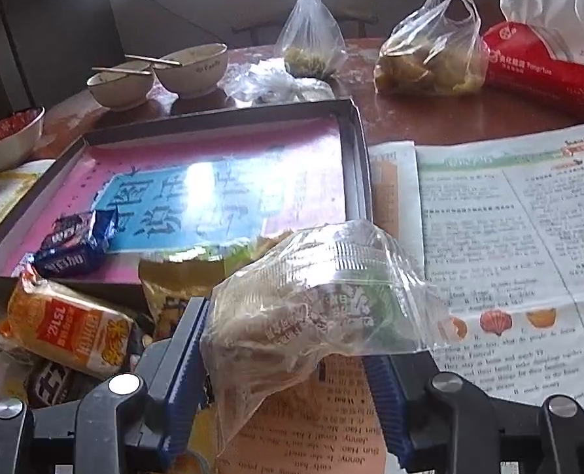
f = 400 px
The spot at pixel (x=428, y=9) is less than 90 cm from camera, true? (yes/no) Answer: Yes
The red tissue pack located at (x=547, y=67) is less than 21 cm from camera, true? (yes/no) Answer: No
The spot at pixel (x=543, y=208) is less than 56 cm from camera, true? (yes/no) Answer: Yes
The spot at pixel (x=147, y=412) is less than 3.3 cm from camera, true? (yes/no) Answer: No
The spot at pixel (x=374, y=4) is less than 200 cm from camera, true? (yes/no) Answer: Yes
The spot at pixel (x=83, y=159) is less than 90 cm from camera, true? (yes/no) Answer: Yes
